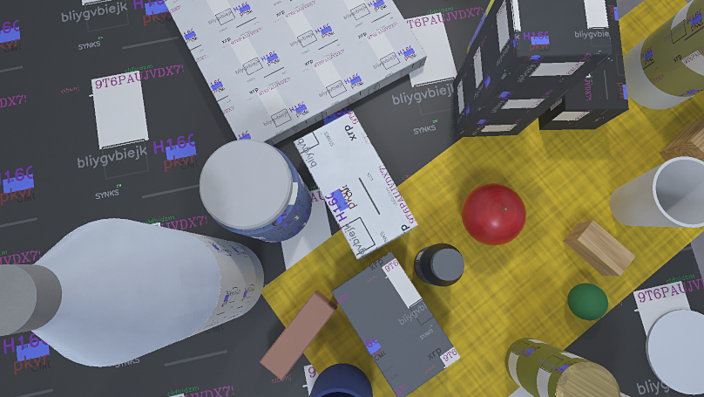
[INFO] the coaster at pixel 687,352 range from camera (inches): 18.5
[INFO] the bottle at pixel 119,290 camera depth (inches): 9.1
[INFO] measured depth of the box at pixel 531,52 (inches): 12.6
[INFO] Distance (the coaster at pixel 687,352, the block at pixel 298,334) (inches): 16.9
